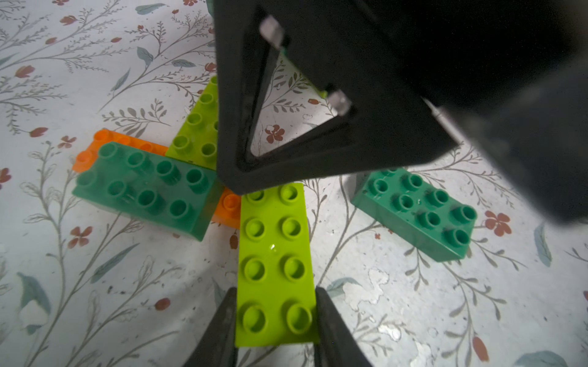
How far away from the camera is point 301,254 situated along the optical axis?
0.283 feet

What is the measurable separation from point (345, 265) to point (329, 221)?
2.6cm

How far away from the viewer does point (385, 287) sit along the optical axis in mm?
119

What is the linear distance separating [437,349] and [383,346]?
29 millimetres

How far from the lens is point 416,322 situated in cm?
11.2

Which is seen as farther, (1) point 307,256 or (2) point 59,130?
(2) point 59,130

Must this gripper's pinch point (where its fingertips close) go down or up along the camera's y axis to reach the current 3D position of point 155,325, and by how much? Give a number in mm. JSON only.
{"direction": "down", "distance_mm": 21}

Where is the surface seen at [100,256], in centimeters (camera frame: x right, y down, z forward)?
(-10.7, 4.2, 12.2)

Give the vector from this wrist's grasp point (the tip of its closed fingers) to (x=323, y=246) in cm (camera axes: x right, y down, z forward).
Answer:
(2.7, -1.3, 3.2)

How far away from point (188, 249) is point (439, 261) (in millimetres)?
151

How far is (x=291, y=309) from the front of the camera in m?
0.074

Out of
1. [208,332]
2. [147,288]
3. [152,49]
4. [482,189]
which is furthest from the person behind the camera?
[152,49]

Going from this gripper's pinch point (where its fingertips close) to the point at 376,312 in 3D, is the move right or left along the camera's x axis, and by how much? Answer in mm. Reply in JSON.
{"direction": "right", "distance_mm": 54}

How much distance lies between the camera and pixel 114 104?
0.549ft

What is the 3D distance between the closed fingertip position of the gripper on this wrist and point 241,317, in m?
0.024

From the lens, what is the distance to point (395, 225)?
0.412ft

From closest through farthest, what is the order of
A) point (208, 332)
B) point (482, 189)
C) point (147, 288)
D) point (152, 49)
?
point (208, 332), point (147, 288), point (482, 189), point (152, 49)

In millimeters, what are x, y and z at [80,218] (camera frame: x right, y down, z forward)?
(-127, 22, 131)

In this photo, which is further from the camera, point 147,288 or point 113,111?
point 113,111

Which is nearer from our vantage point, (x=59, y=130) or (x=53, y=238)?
(x=53, y=238)

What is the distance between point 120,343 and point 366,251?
0.467 ft

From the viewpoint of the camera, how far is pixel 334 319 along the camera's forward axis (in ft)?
0.233

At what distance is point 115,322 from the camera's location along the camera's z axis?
0.109 m

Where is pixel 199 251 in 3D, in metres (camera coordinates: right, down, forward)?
(-0.049, 0.040, 0.125)

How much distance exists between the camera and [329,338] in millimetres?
66

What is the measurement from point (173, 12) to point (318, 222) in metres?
0.253
